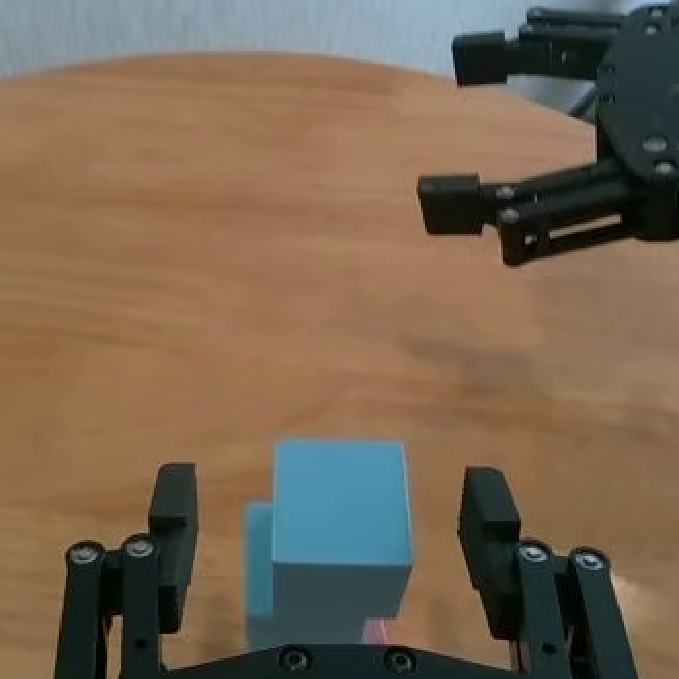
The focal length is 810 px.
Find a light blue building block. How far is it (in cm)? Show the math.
Pixel: (341, 517)
Edge pixels: (271, 537), (411, 537)
Apparent span = 411 − 271 = 140 px
Actual span ≈ 2.8 cm
Depth = focal length × actual span ÷ apparent span = 810 × 2.8 ÷ 140 = 16.2 cm
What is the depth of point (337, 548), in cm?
16.1
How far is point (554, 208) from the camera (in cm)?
22.2
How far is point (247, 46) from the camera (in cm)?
69.5
